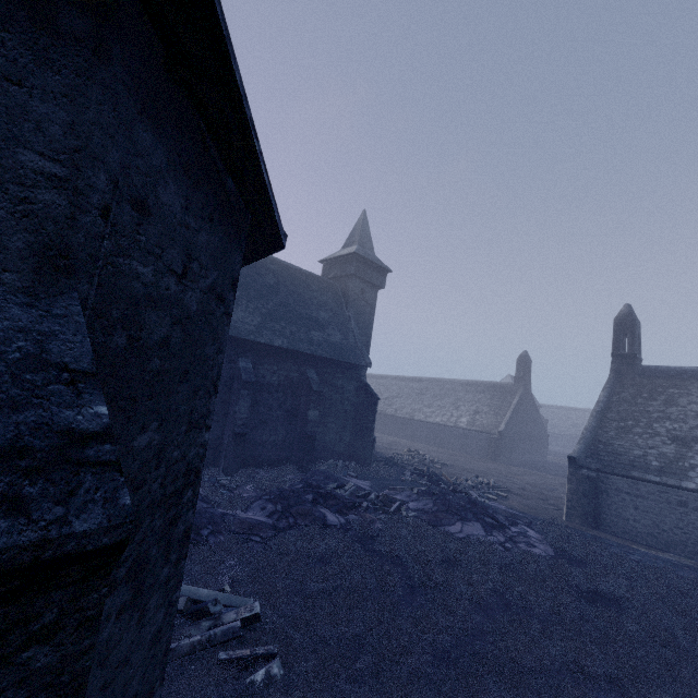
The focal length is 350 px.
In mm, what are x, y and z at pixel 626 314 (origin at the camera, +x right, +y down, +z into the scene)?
(18056, -2235, 22703)

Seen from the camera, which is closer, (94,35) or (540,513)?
(94,35)

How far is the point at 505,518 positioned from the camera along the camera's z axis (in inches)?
621

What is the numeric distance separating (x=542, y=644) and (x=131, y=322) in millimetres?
9524

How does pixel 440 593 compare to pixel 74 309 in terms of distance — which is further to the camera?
pixel 440 593

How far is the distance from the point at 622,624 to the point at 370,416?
15951mm

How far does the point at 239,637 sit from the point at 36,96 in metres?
7.54

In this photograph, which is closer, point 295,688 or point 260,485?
point 295,688

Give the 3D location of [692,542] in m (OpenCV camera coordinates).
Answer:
(14.47, 8.17, 14.73)

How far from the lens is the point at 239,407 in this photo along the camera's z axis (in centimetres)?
1723

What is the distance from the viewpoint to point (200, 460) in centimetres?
490

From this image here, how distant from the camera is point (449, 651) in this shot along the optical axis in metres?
7.02

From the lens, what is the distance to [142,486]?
3.48 m

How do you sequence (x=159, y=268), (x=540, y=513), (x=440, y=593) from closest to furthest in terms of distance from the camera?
(x=159, y=268) → (x=440, y=593) → (x=540, y=513)

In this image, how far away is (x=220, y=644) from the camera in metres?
5.85

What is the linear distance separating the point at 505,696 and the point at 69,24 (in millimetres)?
9330

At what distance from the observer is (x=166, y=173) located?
315 centimetres

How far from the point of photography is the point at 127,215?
2.71 metres

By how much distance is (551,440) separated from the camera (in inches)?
2945

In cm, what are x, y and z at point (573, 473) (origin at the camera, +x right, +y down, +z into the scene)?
(1154, 643, 1797)

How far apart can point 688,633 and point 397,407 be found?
135ft

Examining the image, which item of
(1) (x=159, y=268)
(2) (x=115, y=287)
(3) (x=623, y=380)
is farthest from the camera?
(3) (x=623, y=380)

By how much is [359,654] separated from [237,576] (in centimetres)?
342
